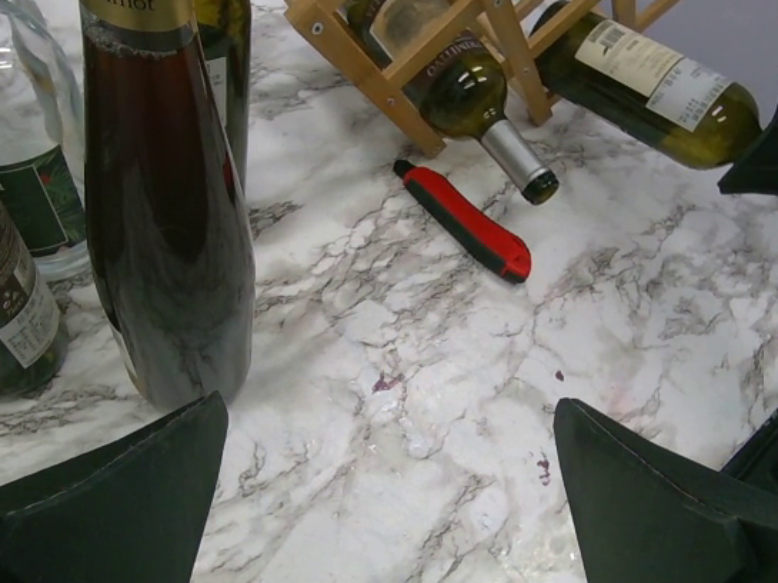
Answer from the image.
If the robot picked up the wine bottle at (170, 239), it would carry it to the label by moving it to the left in the frame.
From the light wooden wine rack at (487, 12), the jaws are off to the left as seen in the photo.
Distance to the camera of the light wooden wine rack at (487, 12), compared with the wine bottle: farther.
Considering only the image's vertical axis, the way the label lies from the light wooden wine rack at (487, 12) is down.
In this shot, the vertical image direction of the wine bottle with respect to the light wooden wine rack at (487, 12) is down.
